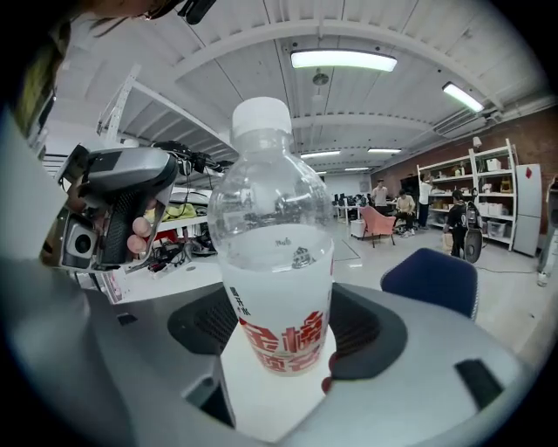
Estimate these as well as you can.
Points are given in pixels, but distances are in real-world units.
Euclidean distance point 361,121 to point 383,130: 1.10 metres
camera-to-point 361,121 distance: 2.31 metres
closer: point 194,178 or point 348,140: Point 194,178
